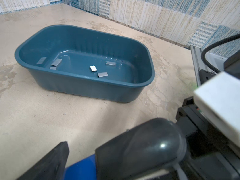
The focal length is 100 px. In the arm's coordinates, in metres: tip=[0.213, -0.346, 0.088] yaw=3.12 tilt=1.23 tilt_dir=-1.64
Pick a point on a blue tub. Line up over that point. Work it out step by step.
Blue tub: pixel (86, 89)
Going straight down, the gripper lands at: (109, 165)
Gap right in the image: about -0.046 m
Gap up in the image: about 0.099 m
Image right, in the arm's axes = (cos(yaw), sin(yaw)) = (cos(3.12), sin(3.12)) = (-1.000, 0.022)
Image up, in the arm's axes = (-sin(yaw), cos(yaw)) = (-0.022, -1.000)
Move = gap right * image right + gap up * image up = -0.046 * (-1.000, 0.022) + 0.099 * (-0.022, -1.000) = (0.044, -0.100) m
New position = tip + move = (0.213, -0.346) + (0.044, -0.100) = (0.257, -0.446) m
Distance to move = sqrt(0.044^2 + (-0.100)^2) = 0.109 m
Lined up to begin with (within 0.02 m)? 0.109 >= 0.02, so no
